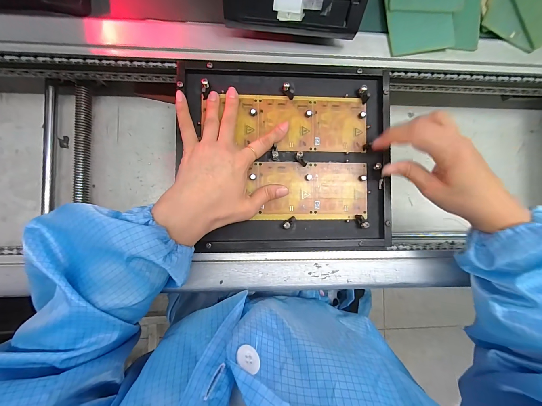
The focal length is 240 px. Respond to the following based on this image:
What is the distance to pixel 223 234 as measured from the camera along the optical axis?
0.969ft

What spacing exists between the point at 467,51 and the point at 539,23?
9.2 centimetres

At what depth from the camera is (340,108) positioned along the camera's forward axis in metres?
0.31

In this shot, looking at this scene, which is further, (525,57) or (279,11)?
(525,57)

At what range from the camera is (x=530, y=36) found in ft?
1.02

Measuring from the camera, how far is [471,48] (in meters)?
0.31

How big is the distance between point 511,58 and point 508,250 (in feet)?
0.92

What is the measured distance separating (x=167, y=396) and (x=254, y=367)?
0.227 feet

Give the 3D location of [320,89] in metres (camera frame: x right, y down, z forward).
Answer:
(0.064, -0.149, 0.310)

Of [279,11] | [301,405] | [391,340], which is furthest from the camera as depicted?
[391,340]

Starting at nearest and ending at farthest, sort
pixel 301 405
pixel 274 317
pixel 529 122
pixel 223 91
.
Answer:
1. pixel 301 405
2. pixel 274 317
3. pixel 223 91
4. pixel 529 122

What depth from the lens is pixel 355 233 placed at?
309mm

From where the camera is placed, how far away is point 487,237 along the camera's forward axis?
0.24 m

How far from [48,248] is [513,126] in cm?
70.1

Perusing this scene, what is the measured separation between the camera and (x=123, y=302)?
0.704ft

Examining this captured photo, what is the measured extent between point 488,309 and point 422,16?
356 mm

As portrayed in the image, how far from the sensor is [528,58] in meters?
0.32

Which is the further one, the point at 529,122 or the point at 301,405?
the point at 529,122

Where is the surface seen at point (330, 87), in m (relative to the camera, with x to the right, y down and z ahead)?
(0.079, -0.151, 0.311)

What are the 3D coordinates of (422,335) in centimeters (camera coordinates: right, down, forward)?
(65.4, 57.0, 102.2)

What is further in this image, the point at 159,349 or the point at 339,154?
the point at 339,154

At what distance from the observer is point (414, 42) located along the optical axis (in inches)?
11.88
